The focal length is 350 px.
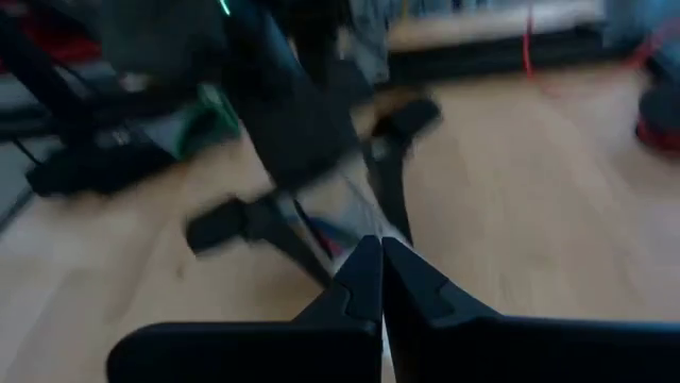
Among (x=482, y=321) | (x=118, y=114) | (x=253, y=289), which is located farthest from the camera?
(x=118, y=114)

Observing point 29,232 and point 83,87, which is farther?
point 83,87

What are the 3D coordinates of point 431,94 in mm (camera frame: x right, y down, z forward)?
(108, -119, 417)

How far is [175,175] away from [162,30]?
0.896 ft

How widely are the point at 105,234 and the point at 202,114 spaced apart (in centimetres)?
16.5

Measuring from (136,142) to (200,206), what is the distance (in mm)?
123

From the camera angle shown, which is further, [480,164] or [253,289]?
[480,164]

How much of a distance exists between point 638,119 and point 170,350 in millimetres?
429

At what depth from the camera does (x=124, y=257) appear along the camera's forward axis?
1.095ft

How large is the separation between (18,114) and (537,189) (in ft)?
2.42

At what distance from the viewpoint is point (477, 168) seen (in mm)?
329

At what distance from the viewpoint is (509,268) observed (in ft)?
0.85

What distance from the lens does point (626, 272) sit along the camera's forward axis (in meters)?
0.24

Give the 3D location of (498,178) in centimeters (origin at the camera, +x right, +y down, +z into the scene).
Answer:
(14.3, -1.4, 31.7)

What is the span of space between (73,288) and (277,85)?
28.8cm

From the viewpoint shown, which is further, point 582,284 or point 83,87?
point 83,87

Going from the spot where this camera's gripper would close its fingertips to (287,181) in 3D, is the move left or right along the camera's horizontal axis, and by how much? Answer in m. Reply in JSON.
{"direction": "left", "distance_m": 0.043}

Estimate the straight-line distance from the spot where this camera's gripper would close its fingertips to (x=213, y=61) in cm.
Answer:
12.0

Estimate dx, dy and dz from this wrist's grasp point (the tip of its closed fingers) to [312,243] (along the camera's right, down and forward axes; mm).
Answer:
(-30, 14, 120)

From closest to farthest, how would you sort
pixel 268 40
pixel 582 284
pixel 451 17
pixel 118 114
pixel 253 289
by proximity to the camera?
1. pixel 268 40
2. pixel 582 284
3. pixel 253 289
4. pixel 118 114
5. pixel 451 17

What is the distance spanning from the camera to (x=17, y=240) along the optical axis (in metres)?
0.38

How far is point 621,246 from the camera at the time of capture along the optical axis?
0.836ft

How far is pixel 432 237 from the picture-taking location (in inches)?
11.36

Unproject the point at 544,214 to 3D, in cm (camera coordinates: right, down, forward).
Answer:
(16.6, 1.7, 28.3)

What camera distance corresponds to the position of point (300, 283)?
283 mm

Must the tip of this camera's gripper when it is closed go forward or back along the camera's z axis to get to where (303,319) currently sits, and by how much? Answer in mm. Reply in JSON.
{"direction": "back", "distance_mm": 50}

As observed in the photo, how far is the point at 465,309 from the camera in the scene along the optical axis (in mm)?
62
